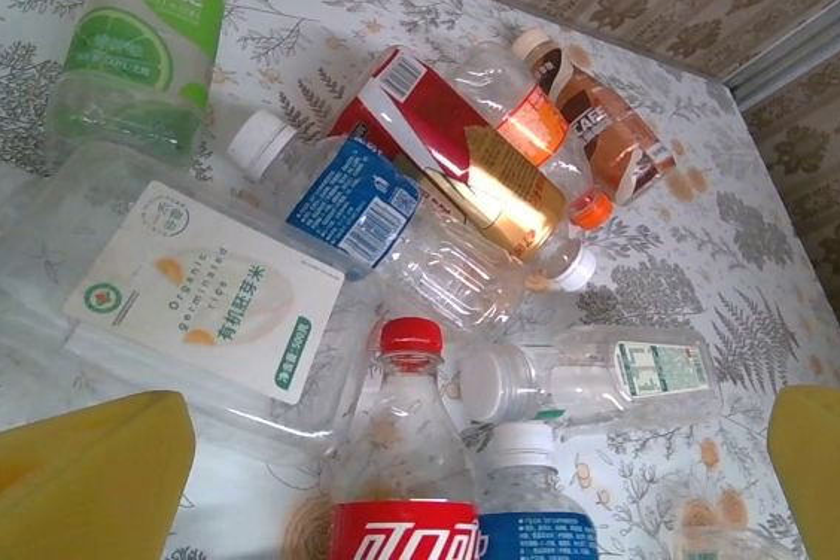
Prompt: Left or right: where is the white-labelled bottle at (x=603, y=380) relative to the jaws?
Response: Right.

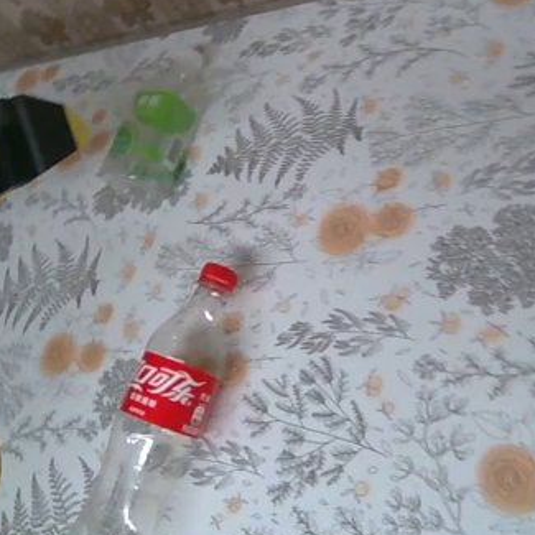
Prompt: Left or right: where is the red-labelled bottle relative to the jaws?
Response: Left.

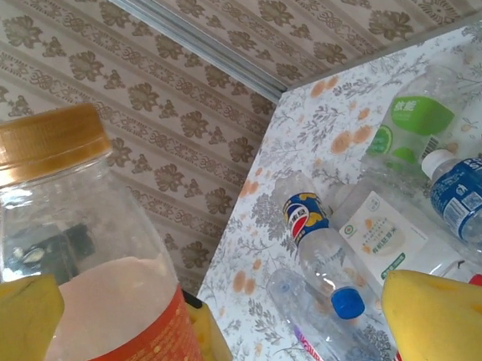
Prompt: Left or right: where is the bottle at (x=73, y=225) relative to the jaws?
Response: Left.

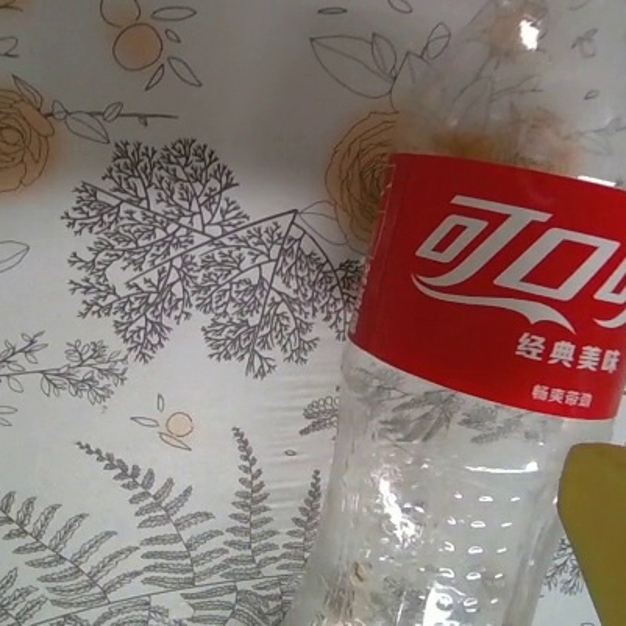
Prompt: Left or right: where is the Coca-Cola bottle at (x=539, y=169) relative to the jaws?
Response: Right.

